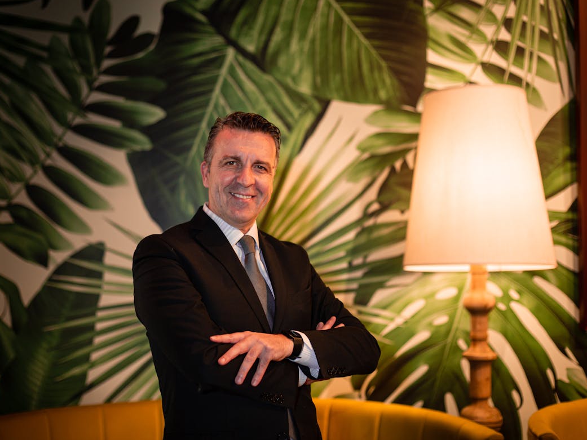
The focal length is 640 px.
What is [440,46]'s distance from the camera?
9.60 ft

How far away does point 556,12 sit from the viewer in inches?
115

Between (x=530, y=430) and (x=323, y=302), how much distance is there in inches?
31.6

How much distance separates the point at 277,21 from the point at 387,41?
0.52 meters

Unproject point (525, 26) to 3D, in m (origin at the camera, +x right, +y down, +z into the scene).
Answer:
(1.06, -0.88, 2.93)

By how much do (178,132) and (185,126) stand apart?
4 centimetres

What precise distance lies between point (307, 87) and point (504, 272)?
1.22 meters

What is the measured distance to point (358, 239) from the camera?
289 cm

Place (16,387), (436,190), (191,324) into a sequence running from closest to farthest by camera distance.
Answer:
(191,324), (436,190), (16,387)

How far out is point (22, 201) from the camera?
287 centimetres

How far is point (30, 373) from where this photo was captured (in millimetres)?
2822

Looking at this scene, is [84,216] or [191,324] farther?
[84,216]

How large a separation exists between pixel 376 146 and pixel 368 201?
0.25 m

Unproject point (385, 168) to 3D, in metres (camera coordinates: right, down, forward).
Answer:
(0.42, -0.24, 2.90)

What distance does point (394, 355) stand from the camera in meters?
2.84

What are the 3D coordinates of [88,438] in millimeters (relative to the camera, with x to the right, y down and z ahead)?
(-786, 837, 2419)

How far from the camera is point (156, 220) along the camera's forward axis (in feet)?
9.52

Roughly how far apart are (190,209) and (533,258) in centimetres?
148

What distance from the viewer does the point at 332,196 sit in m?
2.90

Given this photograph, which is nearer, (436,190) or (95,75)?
(436,190)

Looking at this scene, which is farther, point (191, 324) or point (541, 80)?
point (541, 80)

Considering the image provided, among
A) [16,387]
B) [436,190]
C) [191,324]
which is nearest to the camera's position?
[191,324]

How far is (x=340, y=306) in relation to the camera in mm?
2254
